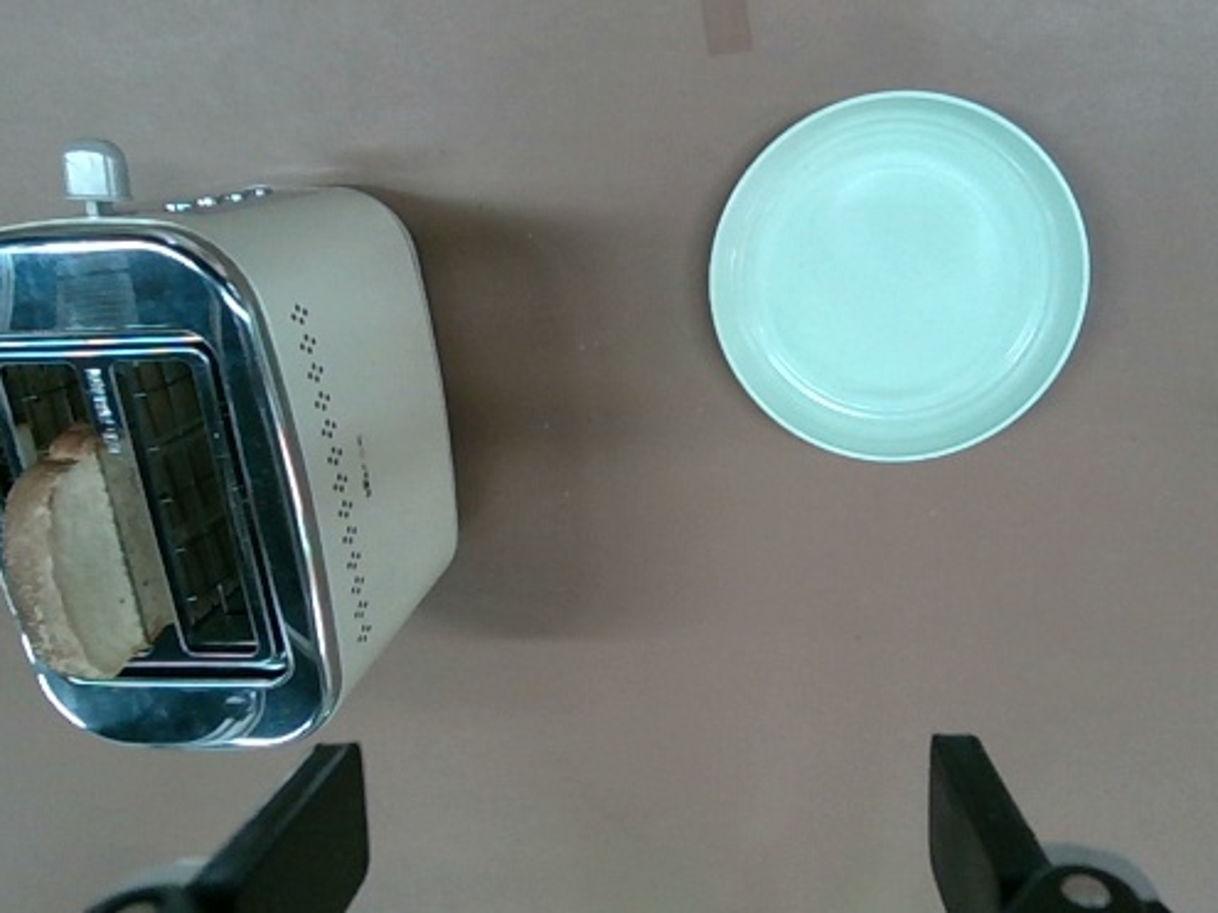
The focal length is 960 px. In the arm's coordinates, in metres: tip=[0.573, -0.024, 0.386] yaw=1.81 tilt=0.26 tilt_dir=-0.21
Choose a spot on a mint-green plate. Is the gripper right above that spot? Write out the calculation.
Mint-green plate: pixel (899, 252)
Where the gripper would land: (773, 288)
Gap right in the picture ≈ 0.069 m
Gap up in the picture ≈ 0.019 m
Picture right, in the arm's axes = (cos(yaw), sin(yaw)) = (cos(1.81), sin(1.81)) = (-0.237, 0.972)
Picture up, in the arm's axes = (-sin(yaw), cos(yaw)) = (-0.972, -0.237)
Move = gap right * picture right + gap up * picture up = 0.069 * (-0.237, 0.972) + 0.019 * (-0.972, -0.237) = (-0.035, 0.063) m
Goal = tip + move = (0.573, -0.024) + (-0.035, 0.063) = (0.538, 0.039) m
Distance to move = sqrt((-0.035)^2 + 0.063^2) = 0.072 m
Lined up (within 0.02 m)? 0.072 >= 0.02, so no
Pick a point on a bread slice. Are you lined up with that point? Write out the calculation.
Bread slice: pixel (84, 572)
Where the gripper would land: (773, 288)
Gap right in the picture ≈ -0.275 m
Gap up in the picture ≈ -0.076 m
Picture right, in the arm's axes = (cos(yaw), sin(yaw)) = (cos(1.81), sin(1.81)) = (-0.237, 0.972)
Picture up, in the arm's axes = (-sin(yaw), cos(yaw)) = (-0.972, -0.237)
Move = gap right * picture right + gap up * picture up = -0.275 * (-0.237, 0.972) + (-0.076) * (-0.972, -0.237) = (0.139, -0.249) m
Goal = tip + move = (0.573, -0.024) + (0.139, -0.249) = (0.712, -0.273) m
Distance to move = sqrt(0.139^2 + (-0.249)^2) = 0.285 m
Lined up (within 0.02 m)? 0.285 >= 0.02, so no
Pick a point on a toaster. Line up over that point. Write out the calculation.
Toaster: pixel (239, 338)
Where the gripper would land: (773, 288)
Gap right in the picture ≈ -0.206 m
Gap up in the picture ≈ 0.017 m (measured parallel to the ground, though from here the point appears below the landing spot)
Picture right, in the arm's axes = (cos(yaw), sin(yaw)) = (cos(1.81), sin(1.81)) = (-0.237, 0.972)
Picture up, in the arm's axes = (-sin(yaw), cos(yaw)) = (-0.972, -0.237)
Move = gap right * picture right + gap up * picture up = -0.206 * (-0.237, 0.972) + 0.017 * (-0.972, -0.237) = (0.032, -0.204) m
Goal = tip + move = (0.573, -0.024) + (0.032, -0.204) = (0.605, -0.228) m
Distance to move = sqrt(0.032^2 + (-0.204)^2) = 0.206 m
Lined up to begin with (within 0.02 m)? 0.206 >= 0.02, so no
